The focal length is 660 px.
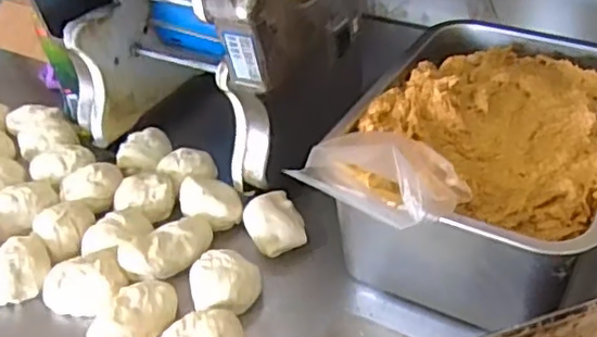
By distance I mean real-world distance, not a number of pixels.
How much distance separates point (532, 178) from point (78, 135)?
0.59m

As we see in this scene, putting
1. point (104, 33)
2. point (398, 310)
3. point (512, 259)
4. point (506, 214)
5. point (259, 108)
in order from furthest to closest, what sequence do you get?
point (104, 33), point (259, 108), point (398, 310), point (506, 214), point (512, 259)

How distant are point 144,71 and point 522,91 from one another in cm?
49.5

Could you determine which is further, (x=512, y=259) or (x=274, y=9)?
(x=274, y=9)

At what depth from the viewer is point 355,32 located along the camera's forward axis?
2.757 feet

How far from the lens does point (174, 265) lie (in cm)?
70.1

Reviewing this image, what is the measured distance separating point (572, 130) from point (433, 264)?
0.19 metres

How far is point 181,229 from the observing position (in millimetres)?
720

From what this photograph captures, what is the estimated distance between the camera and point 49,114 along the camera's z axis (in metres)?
0.93

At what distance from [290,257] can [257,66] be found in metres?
0.21

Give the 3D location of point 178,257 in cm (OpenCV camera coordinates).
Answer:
(-12.5, 9.3, 70.6)

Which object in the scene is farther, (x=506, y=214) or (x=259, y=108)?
(x=259, y=108)

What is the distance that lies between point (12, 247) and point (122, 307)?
0.515 feet

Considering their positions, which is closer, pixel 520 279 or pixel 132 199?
pixel 520 279

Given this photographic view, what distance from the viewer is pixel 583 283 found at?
0.80 m

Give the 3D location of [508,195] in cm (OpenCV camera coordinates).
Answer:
(19.3, 2.4, 59.1)

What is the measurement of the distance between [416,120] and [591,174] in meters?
0.17

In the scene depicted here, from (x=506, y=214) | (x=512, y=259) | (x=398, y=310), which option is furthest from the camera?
(x=398, y=310)

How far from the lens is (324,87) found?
2.564 ft

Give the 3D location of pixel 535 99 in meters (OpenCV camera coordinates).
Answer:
(0.242, -0.070, 0.655)

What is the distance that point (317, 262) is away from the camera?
2.323ft

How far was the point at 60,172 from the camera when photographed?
0.83 metres

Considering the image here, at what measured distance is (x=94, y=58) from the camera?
82.0cm
